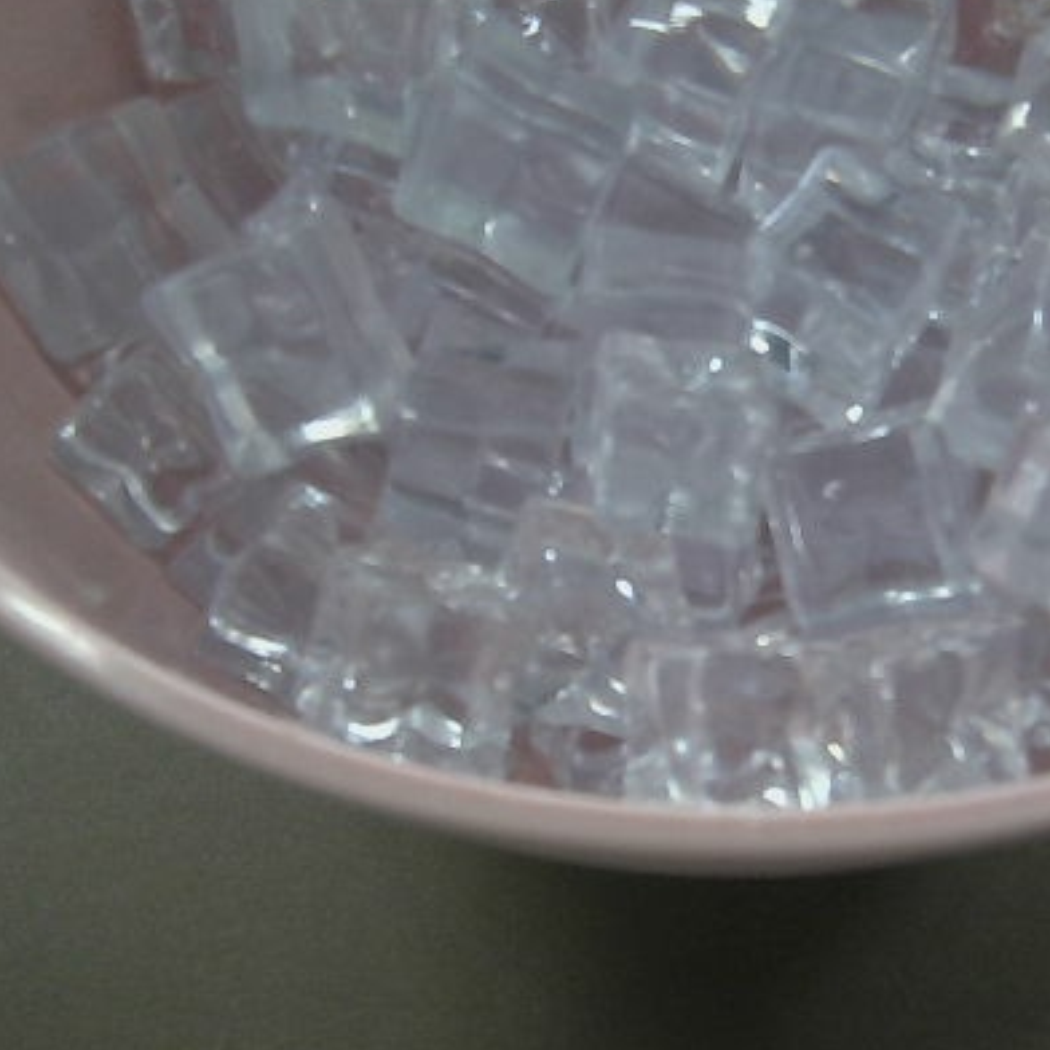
Before the grasp: does the ice located at (290, 344) fit within a 1 centimetre grip aperture? Answer yes or no.
Answer: no
camera to the ice located at (290, 344) distance pls
I need it in cm. A rough figure will do. Spell it out.
Answer: fifteen centimetres
